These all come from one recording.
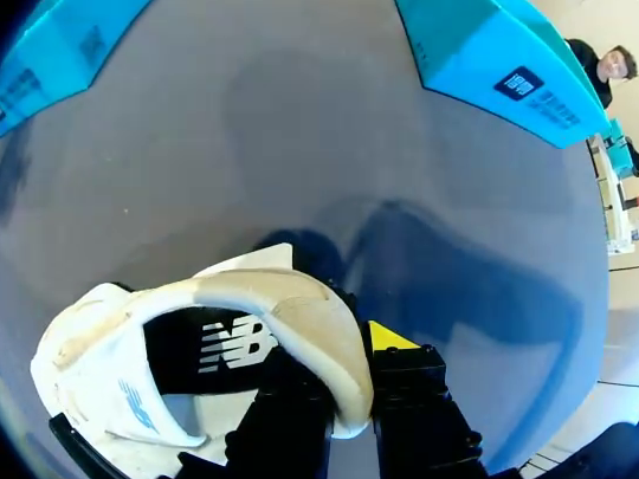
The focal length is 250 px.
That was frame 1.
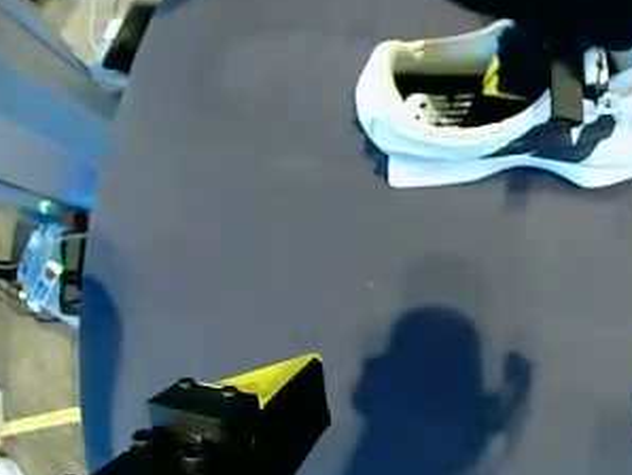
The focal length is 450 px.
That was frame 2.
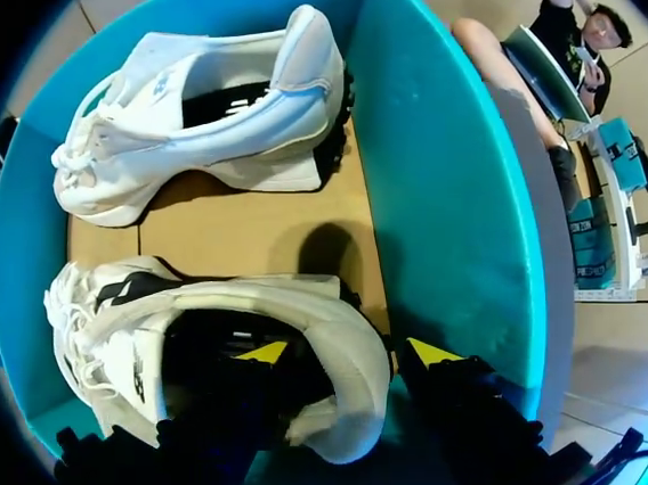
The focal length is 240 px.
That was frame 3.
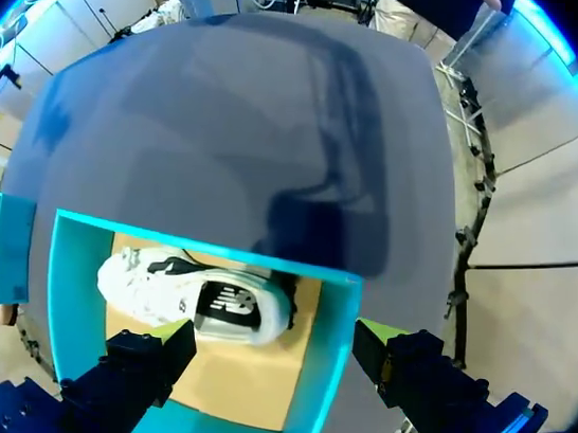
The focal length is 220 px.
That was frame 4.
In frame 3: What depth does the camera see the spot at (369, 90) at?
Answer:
5.7 in
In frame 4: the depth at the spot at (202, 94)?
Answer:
14.4 in
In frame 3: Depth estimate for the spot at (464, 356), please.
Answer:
3.3 in
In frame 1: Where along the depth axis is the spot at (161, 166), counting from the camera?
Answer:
6.7 in
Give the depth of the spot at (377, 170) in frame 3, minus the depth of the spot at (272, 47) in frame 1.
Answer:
-1.6 in
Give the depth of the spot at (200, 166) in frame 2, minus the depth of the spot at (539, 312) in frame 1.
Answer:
6.9 in
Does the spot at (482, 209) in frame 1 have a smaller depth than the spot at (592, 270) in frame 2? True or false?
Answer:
true
